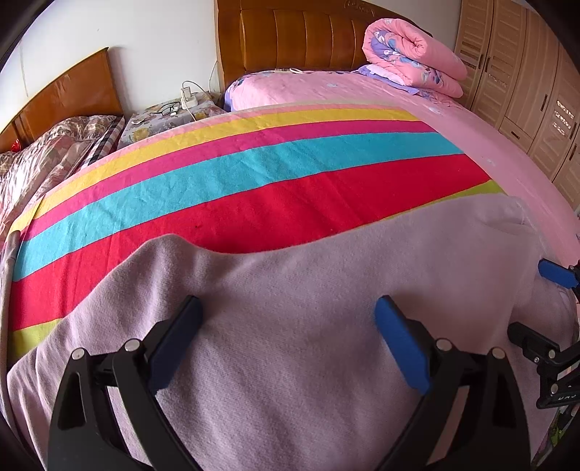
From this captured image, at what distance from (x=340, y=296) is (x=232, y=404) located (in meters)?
0.076

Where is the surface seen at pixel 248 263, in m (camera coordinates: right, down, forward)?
(-0.022, 0.014, 0.124)

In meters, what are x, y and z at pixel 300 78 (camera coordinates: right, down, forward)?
(0.055, -0.739, 0.846)

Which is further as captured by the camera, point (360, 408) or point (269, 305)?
point (269, 305)

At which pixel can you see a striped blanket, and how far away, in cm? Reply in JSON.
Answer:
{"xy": [253, 173], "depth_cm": 19.6}

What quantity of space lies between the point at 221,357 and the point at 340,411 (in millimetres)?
61

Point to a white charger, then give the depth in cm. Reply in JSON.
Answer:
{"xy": [188, 98], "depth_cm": 88.4}

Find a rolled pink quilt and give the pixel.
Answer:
[413,58]

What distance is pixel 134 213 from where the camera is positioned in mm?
164

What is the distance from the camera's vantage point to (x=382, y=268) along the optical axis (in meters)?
0.123

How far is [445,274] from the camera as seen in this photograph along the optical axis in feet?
0.384

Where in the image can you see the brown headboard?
(297,36)

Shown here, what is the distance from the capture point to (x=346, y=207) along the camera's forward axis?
0.176m

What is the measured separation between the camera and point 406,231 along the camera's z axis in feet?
0.459

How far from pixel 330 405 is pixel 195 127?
1.049 feet

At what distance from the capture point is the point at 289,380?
0.287ft

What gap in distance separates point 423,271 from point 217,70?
1.407 meters

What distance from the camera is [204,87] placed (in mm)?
1047

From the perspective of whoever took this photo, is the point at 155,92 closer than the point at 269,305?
No

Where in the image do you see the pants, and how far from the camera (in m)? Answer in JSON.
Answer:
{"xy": [290, 290], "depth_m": 0.116}

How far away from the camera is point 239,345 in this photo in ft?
0.317

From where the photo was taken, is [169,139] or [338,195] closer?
[338,195]

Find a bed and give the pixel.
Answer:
(471, 120)
